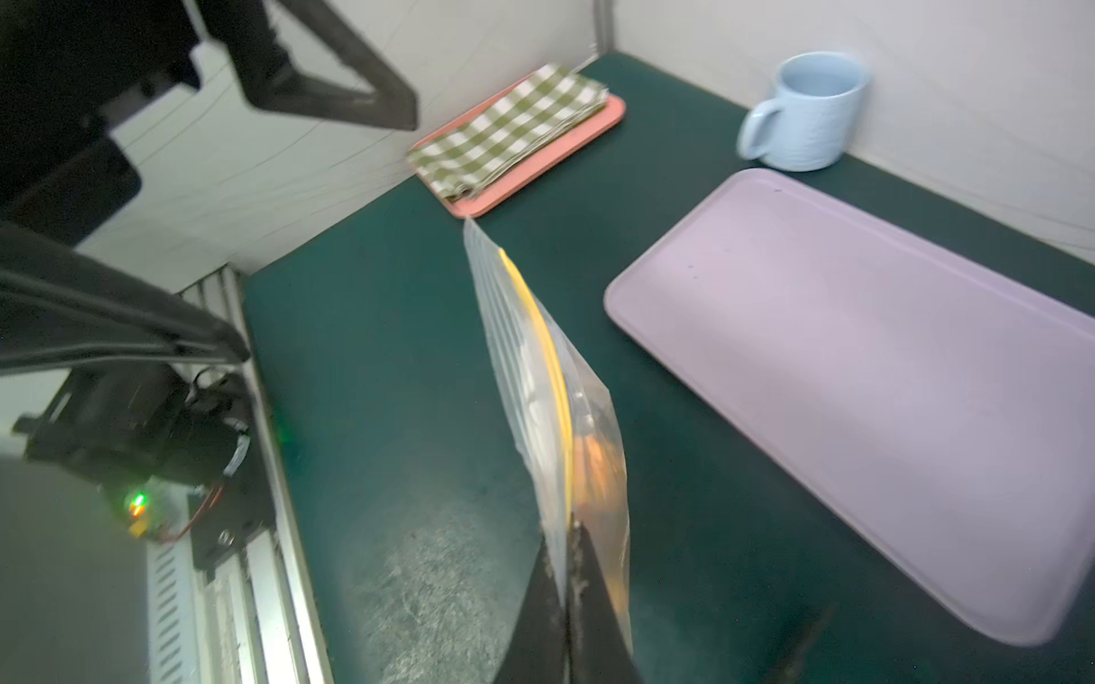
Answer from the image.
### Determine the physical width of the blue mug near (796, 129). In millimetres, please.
Roughly 100 mm.

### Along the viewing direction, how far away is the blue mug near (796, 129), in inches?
Roughly 17.6 in.

